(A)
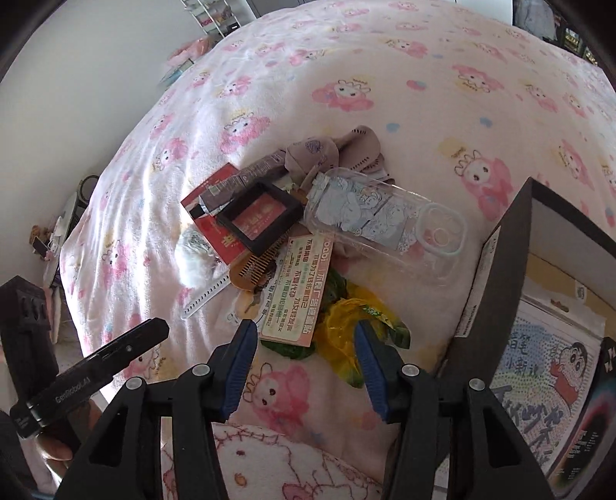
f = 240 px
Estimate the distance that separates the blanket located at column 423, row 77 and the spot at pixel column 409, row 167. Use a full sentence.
The actual distance between the blanket located at column 423, row 77 and the spot at pixel column 409, row 167 is close to 19.7 centimetres.

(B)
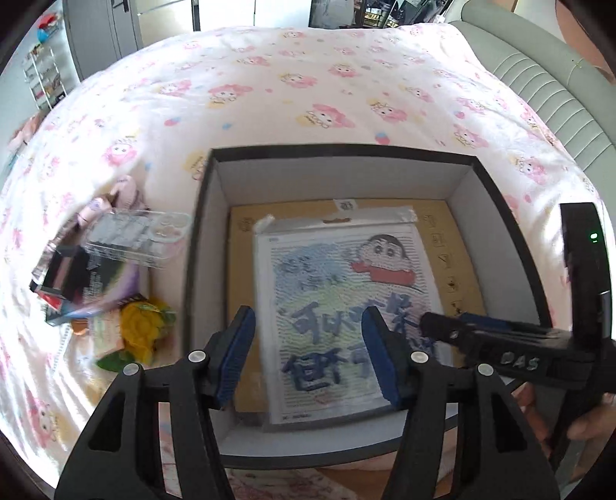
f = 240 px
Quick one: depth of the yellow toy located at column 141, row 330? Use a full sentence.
The scene depth at the yellow toy located at column 141, row 330 is 17.8 centimetres.

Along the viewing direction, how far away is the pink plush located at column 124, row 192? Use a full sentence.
The distance between the lens and the pink plush located at column 124, row 192 is 24.1 centimetres.

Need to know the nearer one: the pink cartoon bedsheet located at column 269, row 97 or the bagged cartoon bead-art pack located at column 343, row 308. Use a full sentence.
Of the pink cartoon bedsheet located at column 269, row 97 and the bagged cartoon bead-art pack located at column 343, row 308, the lower depth value goes to the bagged cartoon bead-art pack.

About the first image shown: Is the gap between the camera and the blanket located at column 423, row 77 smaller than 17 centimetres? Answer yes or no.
No

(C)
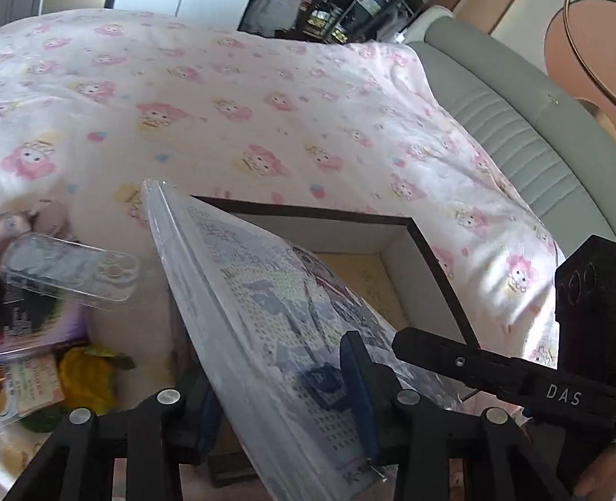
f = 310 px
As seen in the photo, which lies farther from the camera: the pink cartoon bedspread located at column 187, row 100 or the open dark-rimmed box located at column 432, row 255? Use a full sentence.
Checking the pink cartoon bedspread located at column 187, row 100 against the open dark-rimmed box located at column 432, row 255, the farther from the camera turns out to be the pink cartoon bedspread.

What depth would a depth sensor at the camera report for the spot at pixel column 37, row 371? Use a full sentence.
By my estimate, the spot at pixel column 37, row 371 is 16.6 centimetres from the camera.

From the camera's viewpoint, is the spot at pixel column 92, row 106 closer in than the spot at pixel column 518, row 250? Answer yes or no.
Yes

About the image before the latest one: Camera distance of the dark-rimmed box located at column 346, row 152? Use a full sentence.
The dark-rimmed box located at column 346, row 152 appears at a camera distance of 20.3 centimetres.

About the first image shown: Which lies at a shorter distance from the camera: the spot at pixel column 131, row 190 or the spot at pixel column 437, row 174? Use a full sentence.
Of the spot at pixel column 131, row 190 and the spot at pixel column 437, row 174, the lower depth value goes to the spot at pixel column 437, row 174.

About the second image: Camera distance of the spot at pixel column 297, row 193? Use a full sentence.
The scene depth at the spot at pixel column 297, row 193 is 25.0 centimetres.

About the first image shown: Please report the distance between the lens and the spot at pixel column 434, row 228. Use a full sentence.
The image puts the spot at pixel column 434, row 228 at a depth of 19.0 centimetres.

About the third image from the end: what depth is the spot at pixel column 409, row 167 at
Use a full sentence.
The z-distance from the camera to the spot at pixel column 409, row 167 is 21.7 centimetres.

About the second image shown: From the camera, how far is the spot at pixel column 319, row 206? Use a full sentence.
Looking through the camera, the spot at pixel column 319, row 206 is about 26.3 centimetres away.

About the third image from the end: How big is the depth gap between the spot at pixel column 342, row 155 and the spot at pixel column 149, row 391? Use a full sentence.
The difference in camera distance, the spot at pixel column 342, row 155 minus the spot at pixel column 149, row 391, is 17.0 centimetres.

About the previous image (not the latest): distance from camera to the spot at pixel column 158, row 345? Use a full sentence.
The spot at pixel column 158, row 345 has a depth from the camera of 18.7 centimetres.

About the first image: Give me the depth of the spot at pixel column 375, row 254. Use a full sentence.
The spot at pixel column 375, row 254 sits 20.3 centimetres from the camera.

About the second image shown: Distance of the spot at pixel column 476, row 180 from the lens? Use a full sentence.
By my estimate, the spot at pixel column 476, row 180 is 22.2 centimetres from the camera.

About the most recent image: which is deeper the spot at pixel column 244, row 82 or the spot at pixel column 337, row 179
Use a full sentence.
Comparing the spot at pixel column 337, row 179 and the spot at pixel column 244, row 82, the more distant object is the spot at pixel column 244, row 82.

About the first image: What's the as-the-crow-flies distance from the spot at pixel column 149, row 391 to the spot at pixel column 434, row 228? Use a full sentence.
The distance separating the spot at pixel column 149, row 391 and the spot at pixel column 434, row 228 is roughly 22.9 centimetres.

